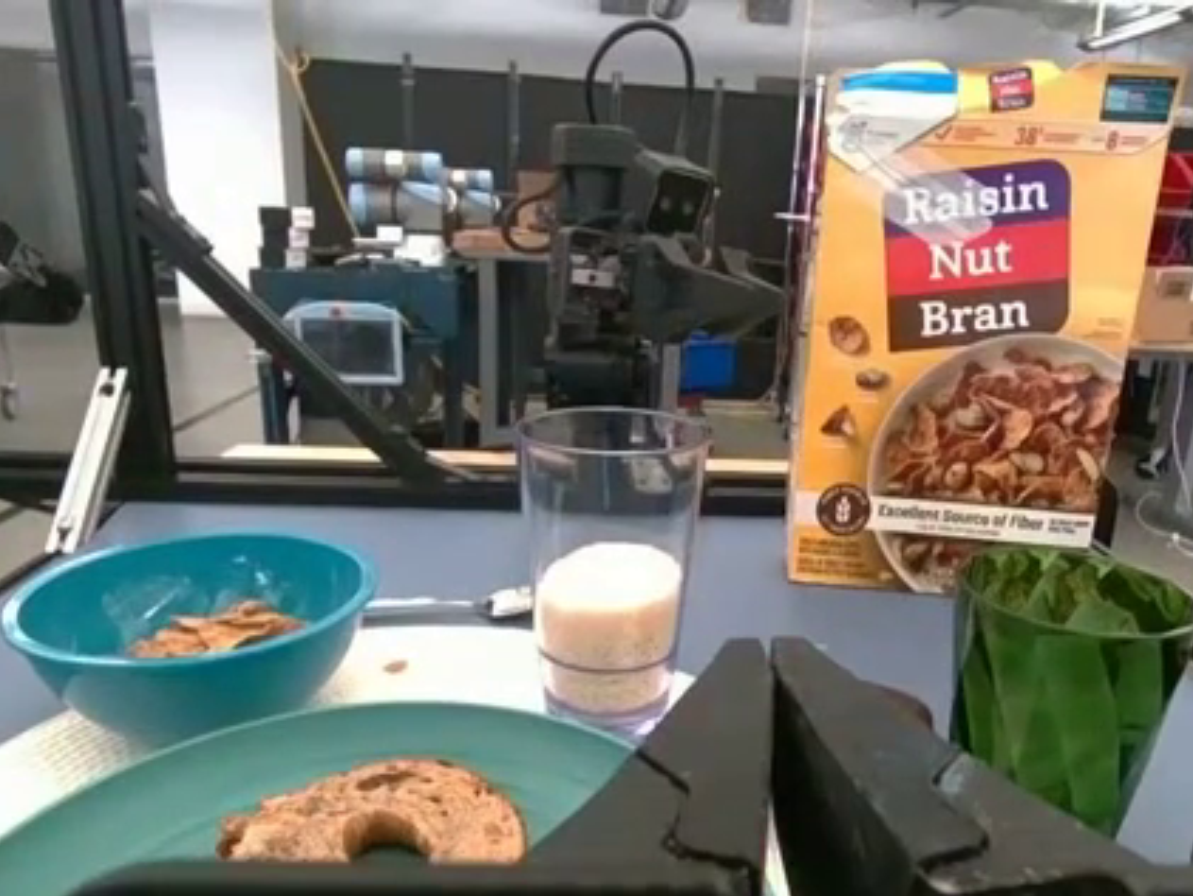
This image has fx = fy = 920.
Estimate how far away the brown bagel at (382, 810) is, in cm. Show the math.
True span ~ 8.7 cm
Edge pixels: (259, 809), (517, 812)
Span in the image = sqrt((517 - 259)**2 + (812 - 809)**2) = 258 px
Depth = focal length * true span / span in the image = 920 * 8.7 / 258 = 31.0 cm
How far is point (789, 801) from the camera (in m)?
0.09
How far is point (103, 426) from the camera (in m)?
0.66
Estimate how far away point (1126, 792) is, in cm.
34.0
